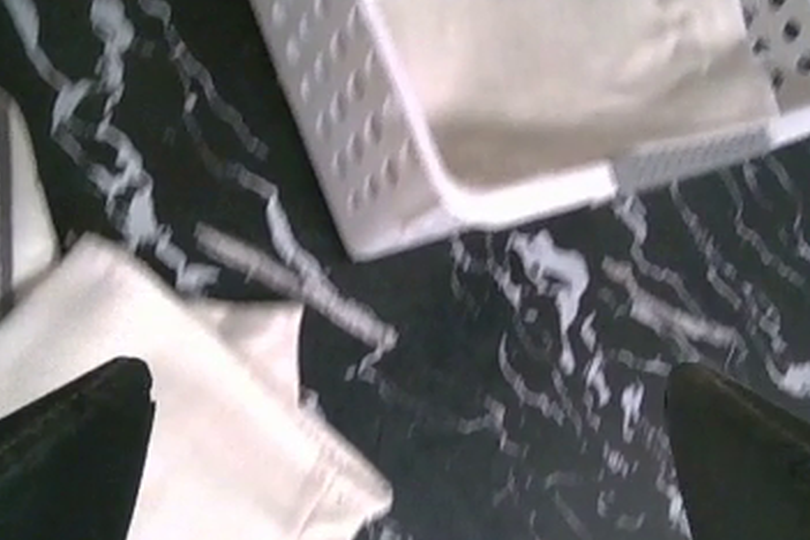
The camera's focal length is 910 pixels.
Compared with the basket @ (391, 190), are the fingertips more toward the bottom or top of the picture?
Bottom.
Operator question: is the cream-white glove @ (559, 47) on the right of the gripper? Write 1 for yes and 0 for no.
1
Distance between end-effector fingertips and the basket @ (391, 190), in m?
0.141 meters.
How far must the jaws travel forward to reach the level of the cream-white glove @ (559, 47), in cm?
18.4 centimeters.
